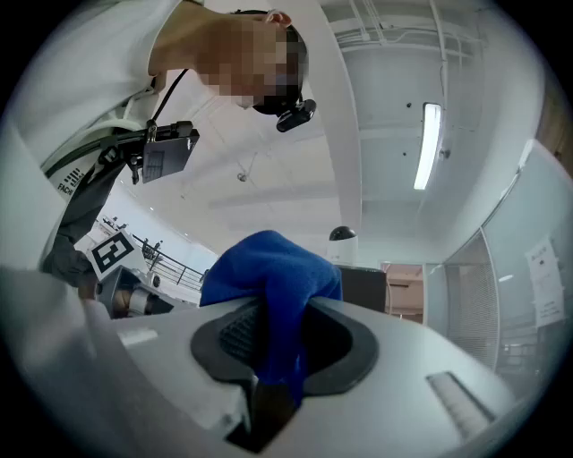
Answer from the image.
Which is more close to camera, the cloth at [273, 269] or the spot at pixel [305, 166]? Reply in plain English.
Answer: I'd say the cloth at [273, 269].
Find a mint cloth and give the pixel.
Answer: I don't see any mint cloth in this image.
